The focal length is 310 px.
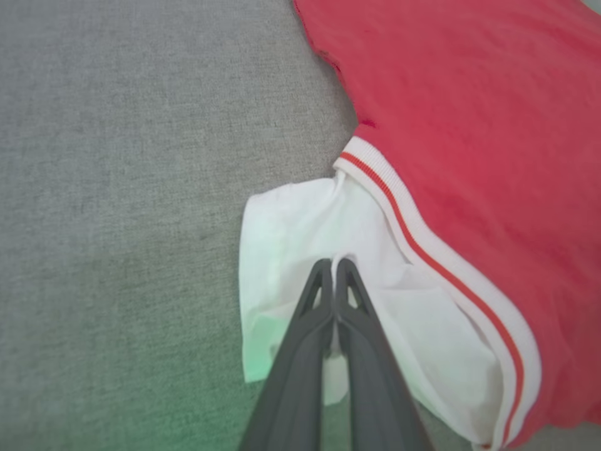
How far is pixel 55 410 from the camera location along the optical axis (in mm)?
106

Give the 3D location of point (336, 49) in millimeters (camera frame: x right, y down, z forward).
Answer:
(20, -100, 169)

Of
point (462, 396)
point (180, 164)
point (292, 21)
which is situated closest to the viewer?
point (462, 396)

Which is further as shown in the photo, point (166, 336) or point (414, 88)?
point (414, 88)

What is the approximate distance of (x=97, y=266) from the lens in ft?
0.398

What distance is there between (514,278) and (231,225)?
0.390 ft

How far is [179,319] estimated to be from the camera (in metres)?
0.116

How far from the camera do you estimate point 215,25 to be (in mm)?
180

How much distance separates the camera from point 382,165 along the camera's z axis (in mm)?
133

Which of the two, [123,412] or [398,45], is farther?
[398,45]

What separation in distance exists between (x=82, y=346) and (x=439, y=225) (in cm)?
14.2

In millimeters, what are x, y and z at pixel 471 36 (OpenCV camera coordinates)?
(117, -131, 192)

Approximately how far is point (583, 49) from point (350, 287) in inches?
11.03

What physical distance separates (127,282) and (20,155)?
0.258 ft

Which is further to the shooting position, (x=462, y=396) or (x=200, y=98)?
(x=200, y=98)

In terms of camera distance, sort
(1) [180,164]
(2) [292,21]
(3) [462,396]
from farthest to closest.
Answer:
(2) [292,21] → (1) [180,164] → (3) [462,396]

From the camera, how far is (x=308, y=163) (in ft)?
0.466

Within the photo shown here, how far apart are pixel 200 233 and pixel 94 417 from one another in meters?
0.069

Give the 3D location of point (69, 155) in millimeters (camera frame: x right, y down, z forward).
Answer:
(-98, -30, 139)

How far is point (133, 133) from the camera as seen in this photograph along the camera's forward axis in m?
0.145

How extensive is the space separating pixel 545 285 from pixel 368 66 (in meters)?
0.142

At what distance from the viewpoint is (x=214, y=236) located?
127mm

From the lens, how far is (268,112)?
0.502ft
